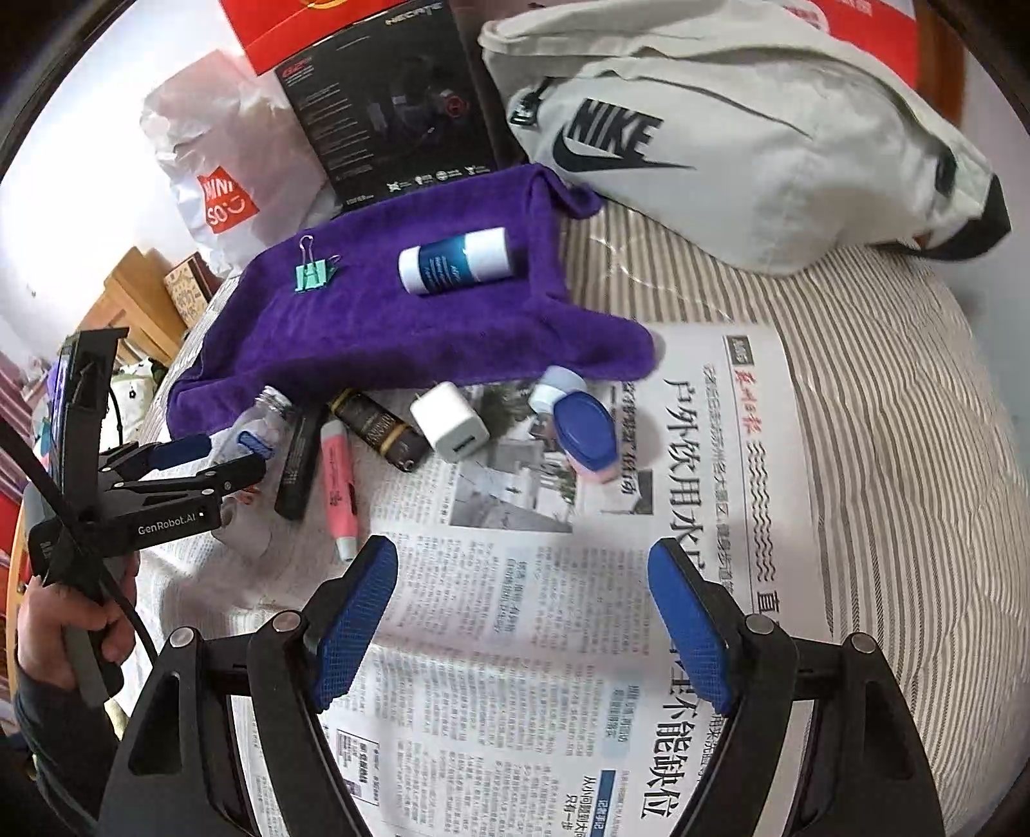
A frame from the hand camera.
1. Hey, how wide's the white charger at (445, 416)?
1.0 in
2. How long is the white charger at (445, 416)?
1.5 in
